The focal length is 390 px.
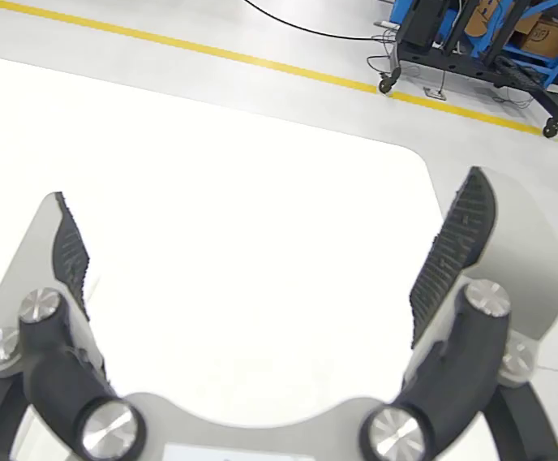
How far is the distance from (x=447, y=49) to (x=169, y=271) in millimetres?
2479

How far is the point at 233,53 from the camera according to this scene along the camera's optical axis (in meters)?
2.148

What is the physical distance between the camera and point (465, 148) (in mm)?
1995

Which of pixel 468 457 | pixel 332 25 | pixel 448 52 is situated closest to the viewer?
pixel 468 457

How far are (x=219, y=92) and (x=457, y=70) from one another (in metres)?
1.449

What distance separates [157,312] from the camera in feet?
1.008

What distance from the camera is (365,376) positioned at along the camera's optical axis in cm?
32.6

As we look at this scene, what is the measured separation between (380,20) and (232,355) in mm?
3357

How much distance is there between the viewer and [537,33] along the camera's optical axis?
8.255ft

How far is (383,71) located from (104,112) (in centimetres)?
229.5

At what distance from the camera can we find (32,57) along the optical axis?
170.3cm

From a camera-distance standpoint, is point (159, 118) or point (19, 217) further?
point (159, 118)

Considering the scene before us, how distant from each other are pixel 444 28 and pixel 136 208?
3036mm

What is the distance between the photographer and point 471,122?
85.50 inches

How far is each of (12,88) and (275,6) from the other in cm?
279.3

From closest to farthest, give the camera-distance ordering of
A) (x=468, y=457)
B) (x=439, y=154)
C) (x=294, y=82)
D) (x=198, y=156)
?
(x=468, y=457) → (x=198, y=156) → (x=439, y=154) → (x=294, y=82)

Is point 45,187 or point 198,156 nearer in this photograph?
point 45,187

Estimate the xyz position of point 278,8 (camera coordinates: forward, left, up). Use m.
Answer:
(2.727, -0.035, 1.671)

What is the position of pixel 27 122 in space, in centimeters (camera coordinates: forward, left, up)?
(39.3, 27.7, 11.8)

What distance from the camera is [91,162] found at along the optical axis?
1.244 feet

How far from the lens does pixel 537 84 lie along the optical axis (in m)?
2.299

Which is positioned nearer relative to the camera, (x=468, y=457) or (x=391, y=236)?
(x=468, y=457)

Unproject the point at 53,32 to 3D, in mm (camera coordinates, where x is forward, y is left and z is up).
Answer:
(1883, 1229, 1082)
